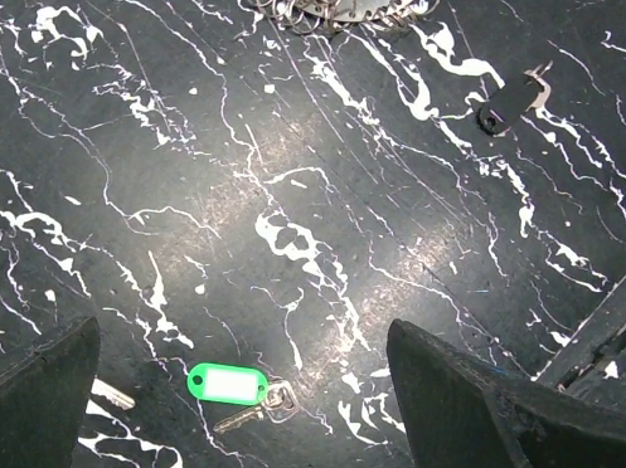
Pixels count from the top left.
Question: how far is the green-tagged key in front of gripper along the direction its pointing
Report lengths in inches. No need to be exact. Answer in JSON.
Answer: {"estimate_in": 2}

